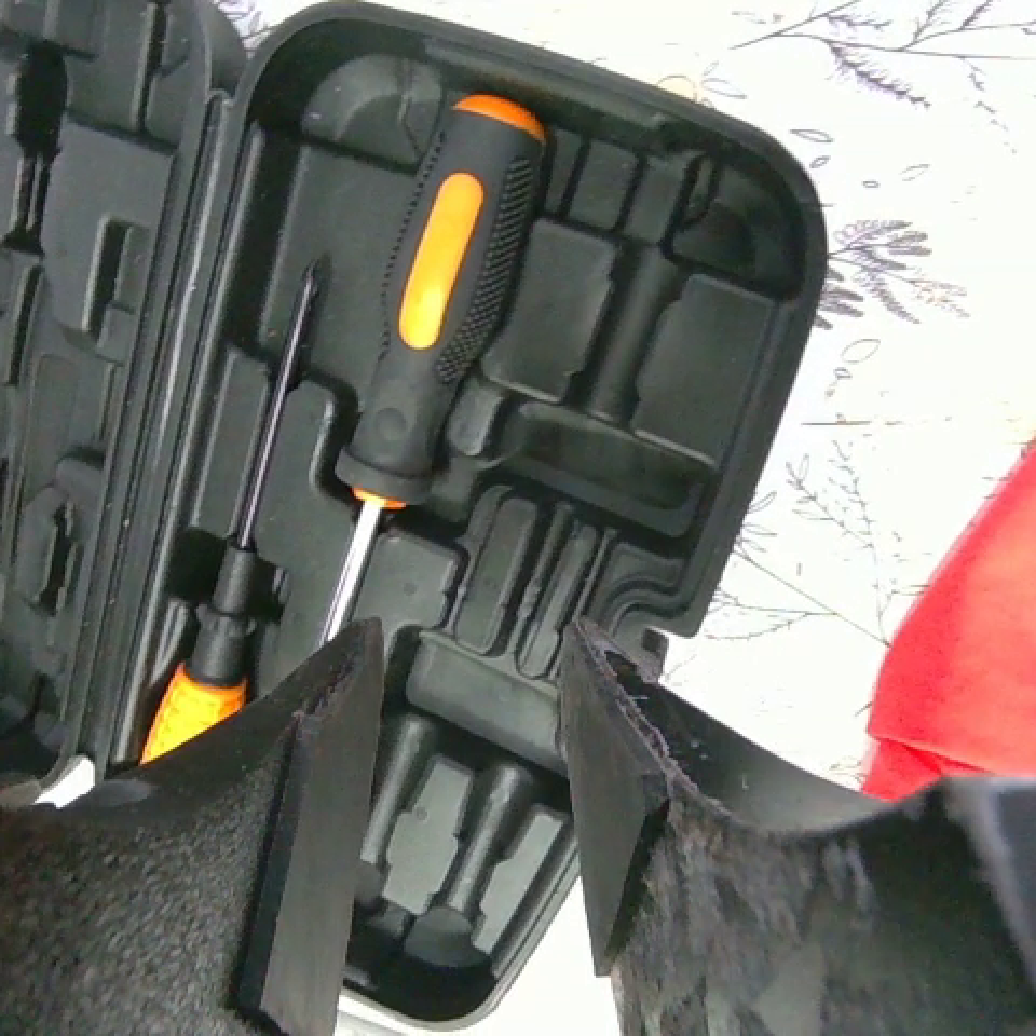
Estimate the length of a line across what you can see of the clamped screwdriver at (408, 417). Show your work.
Actual size: about 13.1 cm
Opposite edges: (349, 613), (506, 99)
Size in the image = sqrt((506 - 349)^2 + (613 - 99)^2) = 537 px
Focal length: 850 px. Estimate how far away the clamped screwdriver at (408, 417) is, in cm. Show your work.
Distance = focal length * actual size / size in the image = 850 * 13.1 / 537 = 20.7 cm
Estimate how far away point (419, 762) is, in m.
0.236
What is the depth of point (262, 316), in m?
0.228
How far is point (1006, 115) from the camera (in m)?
0.180
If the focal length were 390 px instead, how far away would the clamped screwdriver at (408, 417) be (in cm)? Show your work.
Distance = focal length * actual size / size in the image = 390 * 13.1 / 537 = 9.5 cm
